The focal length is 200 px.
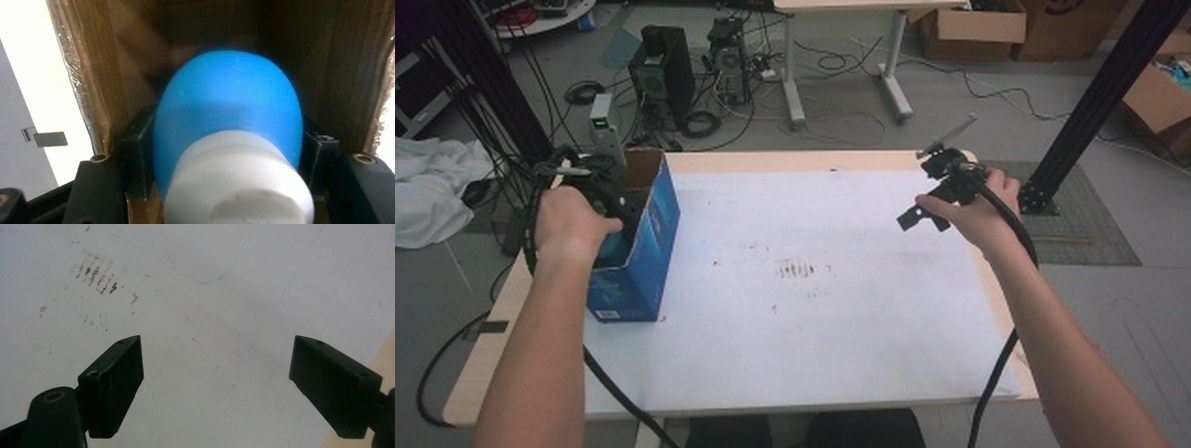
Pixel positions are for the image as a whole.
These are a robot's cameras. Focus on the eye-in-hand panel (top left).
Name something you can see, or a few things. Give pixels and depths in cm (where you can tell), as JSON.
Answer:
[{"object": "round blue bottle", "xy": [228, 103], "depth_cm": 7.1}, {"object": "white cap", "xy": [232, 187]}]

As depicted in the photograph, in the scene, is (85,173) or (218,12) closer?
(85,173)

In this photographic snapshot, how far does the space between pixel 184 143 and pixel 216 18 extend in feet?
0.575

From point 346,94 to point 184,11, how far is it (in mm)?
174

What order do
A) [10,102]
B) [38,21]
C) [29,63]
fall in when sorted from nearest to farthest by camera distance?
[38,21], [29,63], [10,102]

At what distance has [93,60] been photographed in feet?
0.223

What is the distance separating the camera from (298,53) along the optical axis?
0.126 m

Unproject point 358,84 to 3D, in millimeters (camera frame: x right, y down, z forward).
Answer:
(61, -11, 76)

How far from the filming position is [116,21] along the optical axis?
0.086 metres

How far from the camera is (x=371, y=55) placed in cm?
6.9

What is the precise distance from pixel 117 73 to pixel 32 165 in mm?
1404

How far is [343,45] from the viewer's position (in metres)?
0.083

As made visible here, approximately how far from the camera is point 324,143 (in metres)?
0.073

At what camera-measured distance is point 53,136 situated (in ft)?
0.942

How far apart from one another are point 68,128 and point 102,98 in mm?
256

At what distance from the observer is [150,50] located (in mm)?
139

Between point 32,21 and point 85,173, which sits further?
point 32,21

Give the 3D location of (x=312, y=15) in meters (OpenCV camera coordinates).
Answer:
(0.062, -0.052, 0.108)
